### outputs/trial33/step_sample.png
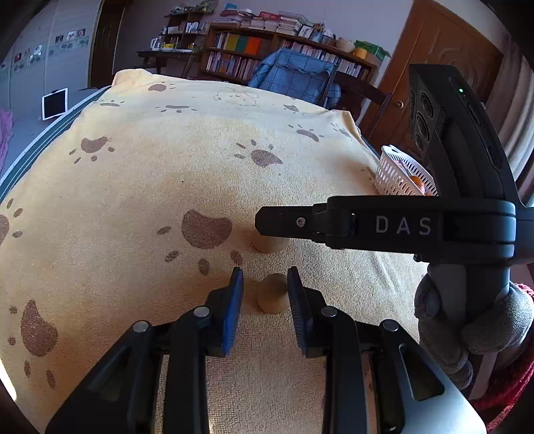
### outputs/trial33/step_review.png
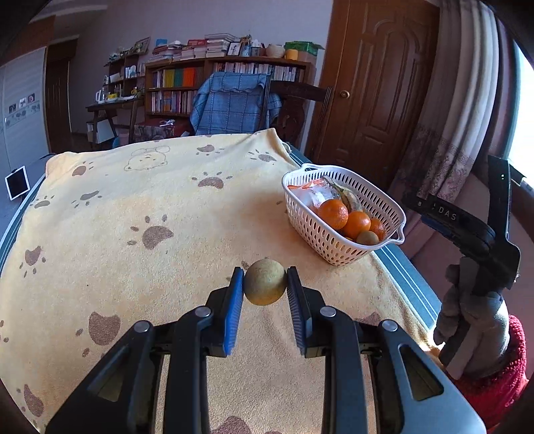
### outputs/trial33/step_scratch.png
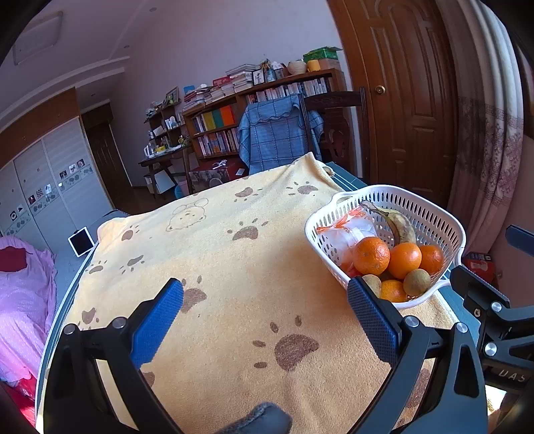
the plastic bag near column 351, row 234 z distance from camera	22.1 cm
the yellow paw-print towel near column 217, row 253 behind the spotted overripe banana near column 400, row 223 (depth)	10.0 cm
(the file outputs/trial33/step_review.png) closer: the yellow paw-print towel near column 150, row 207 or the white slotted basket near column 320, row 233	The white slotted basket
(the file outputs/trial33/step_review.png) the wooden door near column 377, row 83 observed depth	108.9 cm
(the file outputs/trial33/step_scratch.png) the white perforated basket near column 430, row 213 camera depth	19.9 cm
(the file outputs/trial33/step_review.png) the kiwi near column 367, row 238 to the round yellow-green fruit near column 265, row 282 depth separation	12.4 cm
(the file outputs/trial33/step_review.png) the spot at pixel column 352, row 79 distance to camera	114.9 cm
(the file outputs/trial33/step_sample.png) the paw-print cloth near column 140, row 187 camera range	16.8 cm
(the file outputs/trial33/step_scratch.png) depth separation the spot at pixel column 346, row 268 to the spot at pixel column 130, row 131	314.8 cm
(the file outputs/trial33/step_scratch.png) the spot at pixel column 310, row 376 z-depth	14.9 cm
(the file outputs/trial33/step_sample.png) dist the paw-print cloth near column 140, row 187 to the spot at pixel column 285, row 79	141.2 cm
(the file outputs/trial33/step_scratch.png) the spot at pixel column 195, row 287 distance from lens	27.7 cm
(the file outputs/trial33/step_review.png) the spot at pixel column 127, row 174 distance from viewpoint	33.9 cm
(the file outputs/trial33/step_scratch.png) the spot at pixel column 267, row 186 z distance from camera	48.7 cm
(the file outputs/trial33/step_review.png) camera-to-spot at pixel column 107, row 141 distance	225.3 cm
